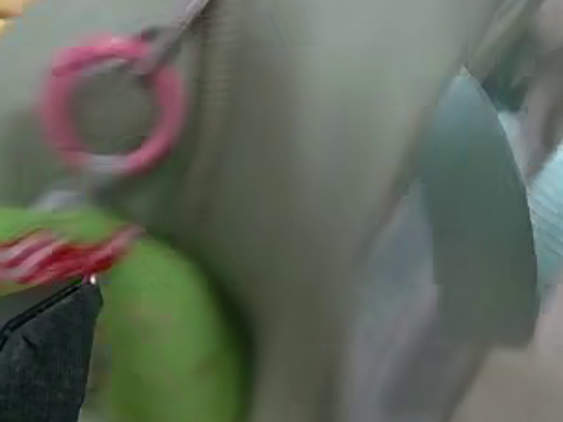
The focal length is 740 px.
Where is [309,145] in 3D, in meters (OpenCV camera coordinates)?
(0.004, -0.009, 0.100)

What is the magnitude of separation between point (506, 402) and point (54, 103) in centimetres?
19.2

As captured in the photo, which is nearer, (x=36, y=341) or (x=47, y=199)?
(x=36, y=341)

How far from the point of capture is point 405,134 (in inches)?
3.88

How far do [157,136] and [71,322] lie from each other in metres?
0.031

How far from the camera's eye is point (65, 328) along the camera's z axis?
0.089 m

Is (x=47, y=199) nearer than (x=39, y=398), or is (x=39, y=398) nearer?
(x=39, y=398)

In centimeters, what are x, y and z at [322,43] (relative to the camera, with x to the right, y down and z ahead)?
(0.6, -2.3, 10.1)

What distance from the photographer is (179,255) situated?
11.3cm

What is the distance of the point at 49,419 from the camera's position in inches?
3.20

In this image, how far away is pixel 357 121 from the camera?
0.098m

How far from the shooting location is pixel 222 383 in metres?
0.118

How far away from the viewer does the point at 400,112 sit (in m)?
0.099

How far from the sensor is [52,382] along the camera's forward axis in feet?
0.274

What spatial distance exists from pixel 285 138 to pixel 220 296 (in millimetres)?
30

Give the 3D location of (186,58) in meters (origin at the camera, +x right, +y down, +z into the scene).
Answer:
(-0.013, -0.022, 0.106)

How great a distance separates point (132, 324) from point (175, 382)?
0.011 meters

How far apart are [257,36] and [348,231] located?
3.0 centimetres

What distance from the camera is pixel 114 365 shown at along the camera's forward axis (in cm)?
11.3
